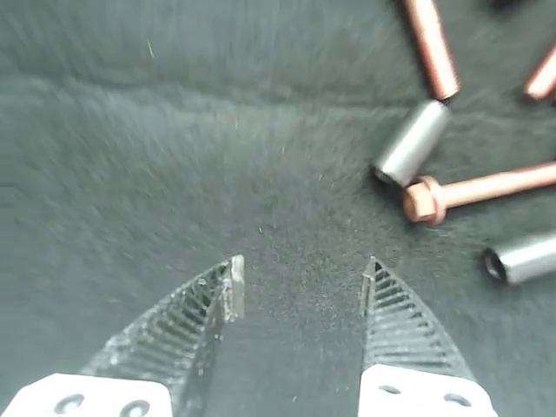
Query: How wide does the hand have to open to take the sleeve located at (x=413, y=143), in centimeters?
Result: 1.5 centimeters.
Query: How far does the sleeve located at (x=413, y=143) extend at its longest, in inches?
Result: 1.4 inches.
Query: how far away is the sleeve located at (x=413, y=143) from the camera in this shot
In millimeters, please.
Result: 147 millimeters.
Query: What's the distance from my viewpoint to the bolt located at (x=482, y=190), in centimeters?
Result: 15.4 centimeters.
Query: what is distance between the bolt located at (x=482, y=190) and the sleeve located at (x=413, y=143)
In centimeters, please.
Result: 3.5 centimeters.
